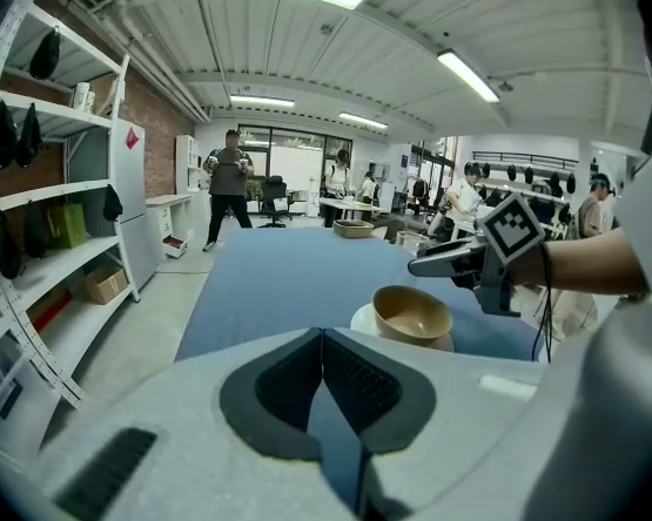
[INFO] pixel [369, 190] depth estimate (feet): 15.0
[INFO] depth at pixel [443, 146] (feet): 15.6
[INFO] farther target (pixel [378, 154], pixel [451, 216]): pixel [378, 154]
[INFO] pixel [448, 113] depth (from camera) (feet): 8.3
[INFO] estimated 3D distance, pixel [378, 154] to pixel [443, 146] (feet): 8.0
